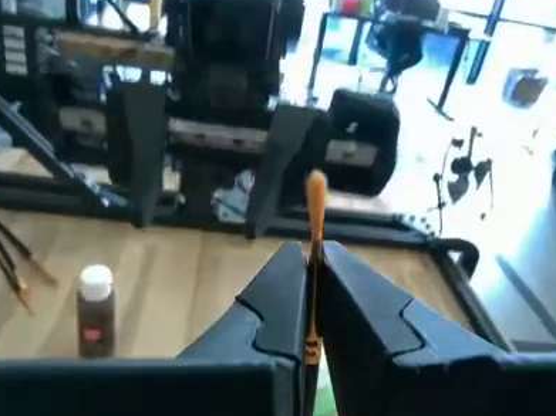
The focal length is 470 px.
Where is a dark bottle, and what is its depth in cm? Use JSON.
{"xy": [97, 281], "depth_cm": 41.1}
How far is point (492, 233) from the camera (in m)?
2.601
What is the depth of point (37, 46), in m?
1.602
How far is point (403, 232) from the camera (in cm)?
73.7
